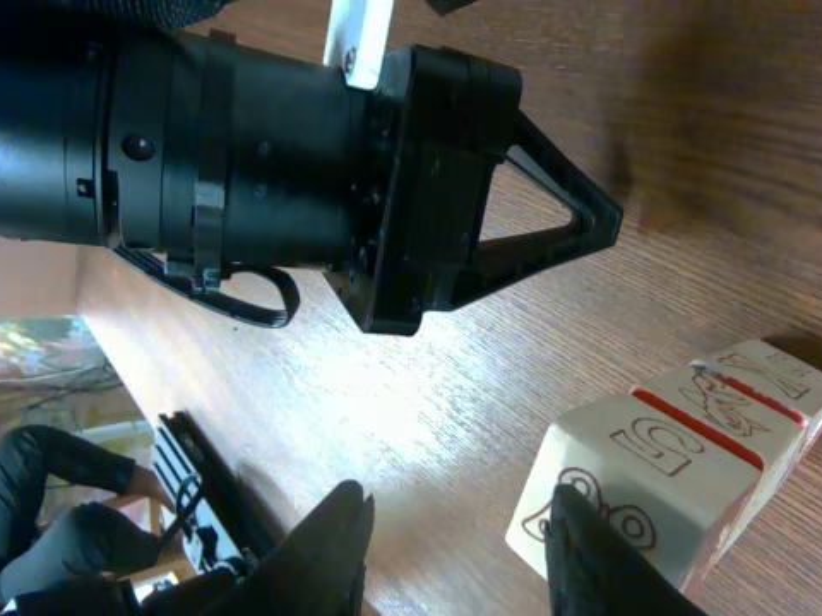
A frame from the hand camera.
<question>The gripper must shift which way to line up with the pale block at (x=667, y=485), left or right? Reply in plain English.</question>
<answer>The pale block at (x=667, y=485) is positioned to the gripper's right.</answer>
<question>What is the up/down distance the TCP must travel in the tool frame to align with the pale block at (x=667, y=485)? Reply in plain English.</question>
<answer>Viewed through the wrist-mounted camera, the pale block at (x=667, y=485) is displaced vertically from the gripper's boresight by 0.6 cm up.</answer>
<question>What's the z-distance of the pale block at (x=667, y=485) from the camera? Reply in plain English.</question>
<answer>The pale block at (x=667, y=485) lies at roughly 9.1 cm from the camera.</answer>
